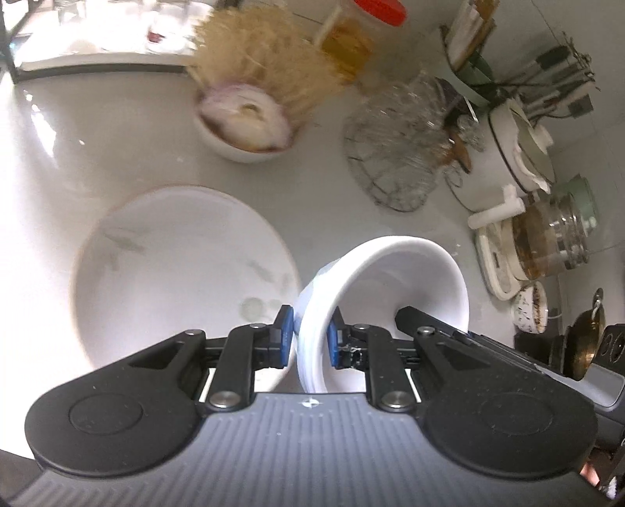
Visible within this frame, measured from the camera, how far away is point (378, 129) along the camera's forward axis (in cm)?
31.6

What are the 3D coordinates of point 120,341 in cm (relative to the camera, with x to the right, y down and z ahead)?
(-16.1, 8.0, 19.7)

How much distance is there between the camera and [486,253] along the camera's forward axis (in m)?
0.467

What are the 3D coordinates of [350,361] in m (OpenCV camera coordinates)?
(0.014, 0.043, 0.102)

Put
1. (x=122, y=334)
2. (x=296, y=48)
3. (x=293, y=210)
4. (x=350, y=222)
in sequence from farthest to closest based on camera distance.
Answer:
1. (x=350, y=222)
2. (x=293, y=210)
3. (x=296, y=48)
4. (x=122, y=334)

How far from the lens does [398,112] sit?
0.305 metres

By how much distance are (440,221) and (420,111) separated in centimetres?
22.5

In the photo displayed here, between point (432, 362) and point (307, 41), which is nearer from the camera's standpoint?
point (432, 362)

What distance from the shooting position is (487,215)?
17.24 inches

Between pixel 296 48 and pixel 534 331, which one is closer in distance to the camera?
pixel 296 48

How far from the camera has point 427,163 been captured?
12.57 inches

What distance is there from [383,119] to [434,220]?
8.35 inches

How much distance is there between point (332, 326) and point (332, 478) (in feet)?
0.278

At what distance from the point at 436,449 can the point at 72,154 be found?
1.126 ft

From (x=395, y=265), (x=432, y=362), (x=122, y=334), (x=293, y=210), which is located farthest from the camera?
(x=293, y=210)

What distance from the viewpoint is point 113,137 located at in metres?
0.238

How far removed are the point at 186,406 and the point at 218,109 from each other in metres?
0.222

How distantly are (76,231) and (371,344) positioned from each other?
267mm

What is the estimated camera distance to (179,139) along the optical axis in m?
0.277

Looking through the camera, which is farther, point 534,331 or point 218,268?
point 534,331

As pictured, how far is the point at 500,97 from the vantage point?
1.398 ft

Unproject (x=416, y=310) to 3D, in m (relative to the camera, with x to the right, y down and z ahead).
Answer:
(0.071, 0.045, 0.190)

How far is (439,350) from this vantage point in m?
0.084
